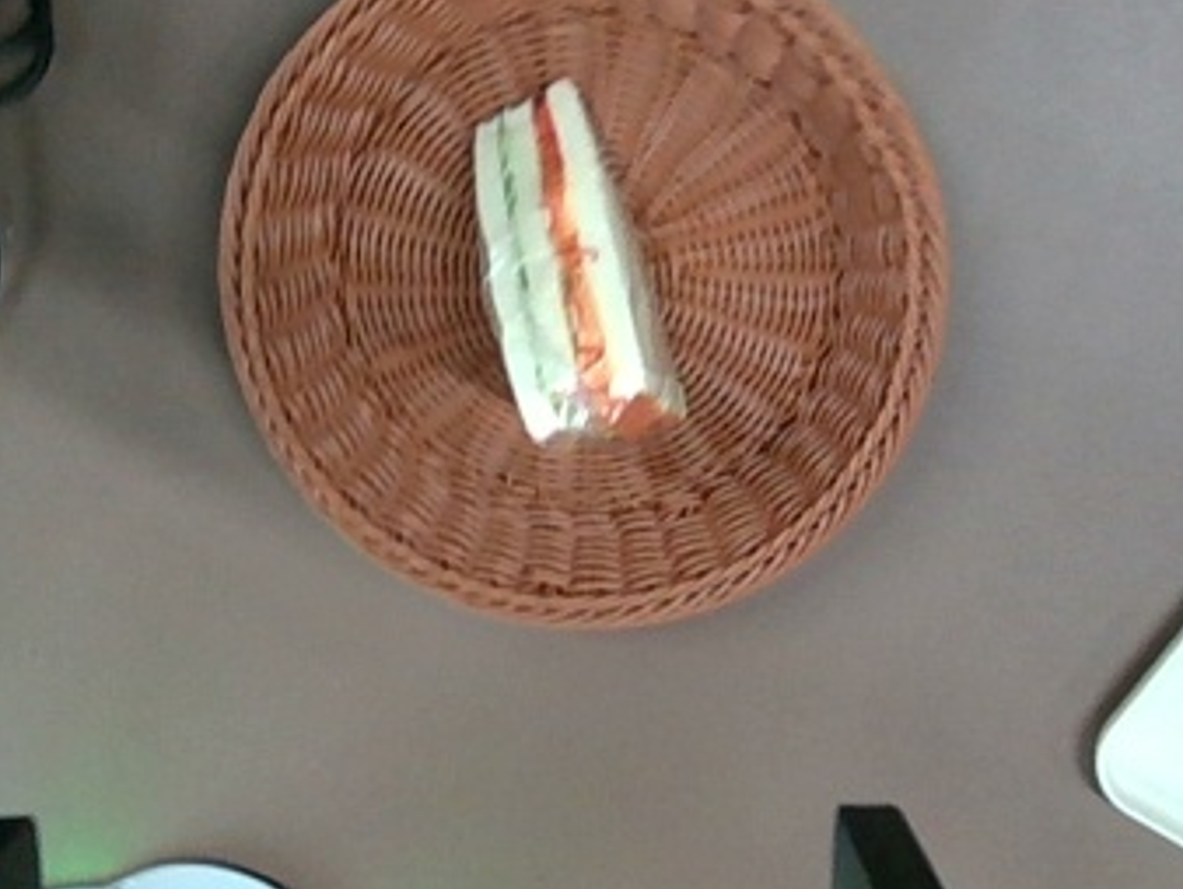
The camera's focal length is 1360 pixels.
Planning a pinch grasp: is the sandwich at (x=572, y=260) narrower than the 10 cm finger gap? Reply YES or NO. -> YES
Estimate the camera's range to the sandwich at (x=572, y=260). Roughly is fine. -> 51 cm
